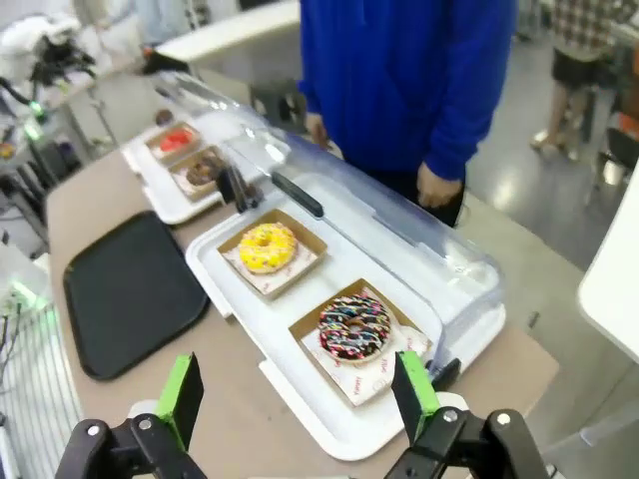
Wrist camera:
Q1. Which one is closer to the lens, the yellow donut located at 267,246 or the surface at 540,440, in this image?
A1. the yellow donut located at 267,246

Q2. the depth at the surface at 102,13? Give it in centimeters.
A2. 290.5 centimetres

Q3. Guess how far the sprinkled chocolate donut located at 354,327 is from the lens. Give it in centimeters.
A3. 44.5 centimetres

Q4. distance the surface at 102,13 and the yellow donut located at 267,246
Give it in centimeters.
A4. 424.4 centimetres

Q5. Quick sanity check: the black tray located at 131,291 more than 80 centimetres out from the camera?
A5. no

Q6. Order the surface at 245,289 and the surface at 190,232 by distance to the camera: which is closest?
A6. the surface at 245,289

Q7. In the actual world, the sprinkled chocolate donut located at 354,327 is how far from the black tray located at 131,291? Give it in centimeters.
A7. 41.4 centimetres

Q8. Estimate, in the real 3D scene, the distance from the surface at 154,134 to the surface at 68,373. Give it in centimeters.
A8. 68.1 centimetres

